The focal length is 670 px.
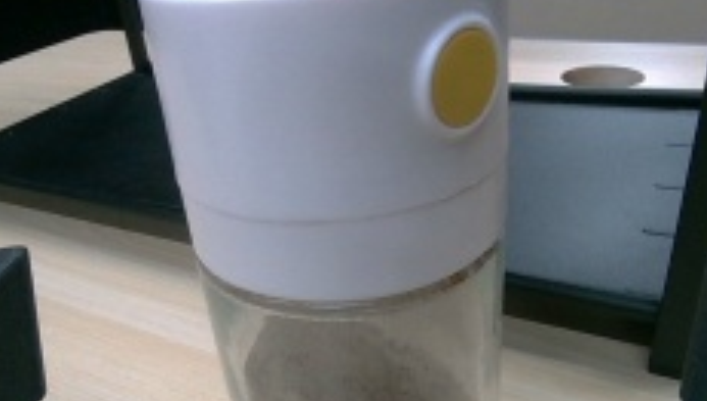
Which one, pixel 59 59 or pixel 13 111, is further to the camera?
pixel 59 59

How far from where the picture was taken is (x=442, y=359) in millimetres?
117

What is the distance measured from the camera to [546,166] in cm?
29.9

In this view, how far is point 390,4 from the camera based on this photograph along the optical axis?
0.278 feet

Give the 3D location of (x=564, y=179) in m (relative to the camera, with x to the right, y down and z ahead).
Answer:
(0.088, -0.009, 0.288)

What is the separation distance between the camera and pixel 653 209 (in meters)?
0.261

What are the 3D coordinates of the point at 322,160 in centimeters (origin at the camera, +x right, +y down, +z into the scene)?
(-0.4, -0.5, 9.2)

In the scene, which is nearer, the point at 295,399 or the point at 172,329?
the point at 295,399

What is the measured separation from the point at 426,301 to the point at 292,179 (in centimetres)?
3.2

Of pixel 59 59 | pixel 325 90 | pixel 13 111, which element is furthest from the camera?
pixel 59 59

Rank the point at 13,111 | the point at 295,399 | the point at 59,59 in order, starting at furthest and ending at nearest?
the point at 59,59
the point at 13,111
the point at 295,399

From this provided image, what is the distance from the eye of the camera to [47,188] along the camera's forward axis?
314 millimetres

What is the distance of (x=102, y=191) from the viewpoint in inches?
12.18

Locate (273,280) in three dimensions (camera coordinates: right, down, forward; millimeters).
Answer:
(-13, 13, 104)

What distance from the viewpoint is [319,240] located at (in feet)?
0.323

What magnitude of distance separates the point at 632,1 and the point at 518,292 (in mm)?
1500

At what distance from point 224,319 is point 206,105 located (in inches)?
1.69

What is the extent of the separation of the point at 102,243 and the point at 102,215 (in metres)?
0.027

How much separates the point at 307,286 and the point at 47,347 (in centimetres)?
16.8

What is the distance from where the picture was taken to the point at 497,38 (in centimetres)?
9.8

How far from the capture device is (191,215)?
0.364ft

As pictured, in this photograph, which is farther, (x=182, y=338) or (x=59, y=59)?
(x=59, y=59)

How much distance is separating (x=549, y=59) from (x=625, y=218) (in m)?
0.259
